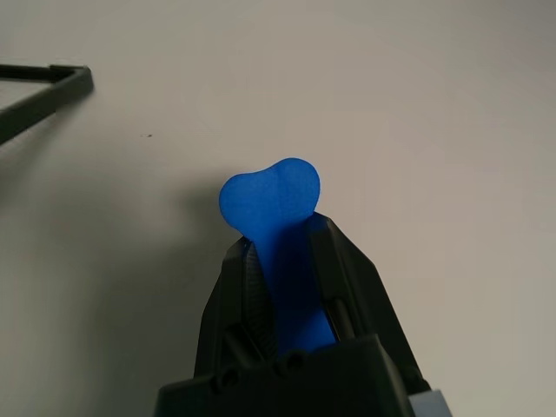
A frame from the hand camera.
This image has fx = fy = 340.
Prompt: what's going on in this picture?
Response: a black gripper is holding a blue bone-shaped object above a plain pale surface, with part of a dark frame-like thing off to the left.

Prompt: Pixel [274, 173] nearer to the lens than pixel [29, 217]?
Response: Yes.

Prompt: Which object lies further away from the lens, pixel [208, 331] or the point near [276, 209]?
Response: The point near [276, 209].

Prompt: Next: pixel [277, 308] or pixel [315, 403], which is closer to the camera?
Response: Pixel [315, 403].

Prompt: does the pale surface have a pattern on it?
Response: no, it looks plain apart from a tiny dark speck and some shadows.

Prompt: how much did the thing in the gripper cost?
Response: can't tell its price from a photo.

